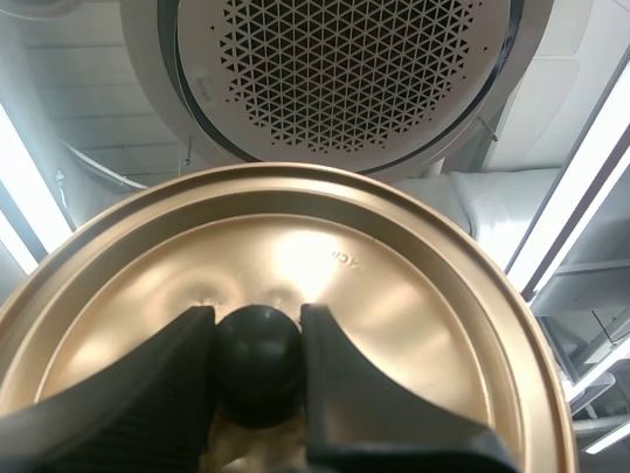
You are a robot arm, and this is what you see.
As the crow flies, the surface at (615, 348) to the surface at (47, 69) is 2.89 meters.
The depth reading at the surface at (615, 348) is 2.25 meters.
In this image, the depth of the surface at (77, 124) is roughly 1.95 meters.
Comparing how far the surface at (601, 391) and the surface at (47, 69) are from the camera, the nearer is the surface at (47, 69).
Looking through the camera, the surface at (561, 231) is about 1.68 meters away.
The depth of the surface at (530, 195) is 1.84 meters.
